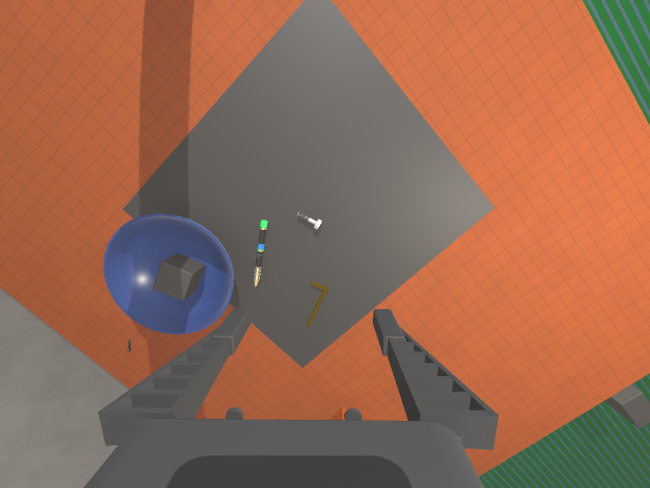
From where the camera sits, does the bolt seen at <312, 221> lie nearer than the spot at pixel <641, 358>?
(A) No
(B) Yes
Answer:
B
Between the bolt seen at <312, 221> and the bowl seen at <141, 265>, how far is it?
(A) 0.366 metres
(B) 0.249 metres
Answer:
B
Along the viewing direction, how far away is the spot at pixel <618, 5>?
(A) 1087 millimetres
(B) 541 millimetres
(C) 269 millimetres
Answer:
A
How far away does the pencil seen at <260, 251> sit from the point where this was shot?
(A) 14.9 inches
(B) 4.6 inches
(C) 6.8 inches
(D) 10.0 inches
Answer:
A
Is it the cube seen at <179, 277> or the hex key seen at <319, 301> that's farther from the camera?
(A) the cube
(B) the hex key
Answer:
B
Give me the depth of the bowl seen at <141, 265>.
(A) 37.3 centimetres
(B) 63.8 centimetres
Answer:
A
